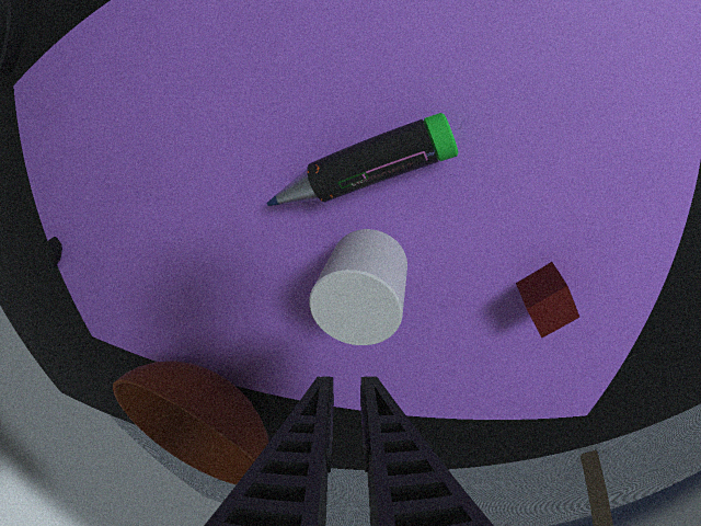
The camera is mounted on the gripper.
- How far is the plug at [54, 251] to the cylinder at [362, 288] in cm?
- Estimated: 31.1 cm.
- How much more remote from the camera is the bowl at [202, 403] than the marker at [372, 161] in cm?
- Around 6.5 cm deeper.
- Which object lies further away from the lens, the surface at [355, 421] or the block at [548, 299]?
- The surface at [355, 421] is the more distant one.
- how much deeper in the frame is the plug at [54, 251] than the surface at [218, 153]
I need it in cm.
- The plug at [54, 251] sits 6.4 cm further back.
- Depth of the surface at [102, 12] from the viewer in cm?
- It's roughly 10.8 cm from the lens.
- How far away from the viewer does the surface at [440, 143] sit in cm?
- 10.6 cm or so.
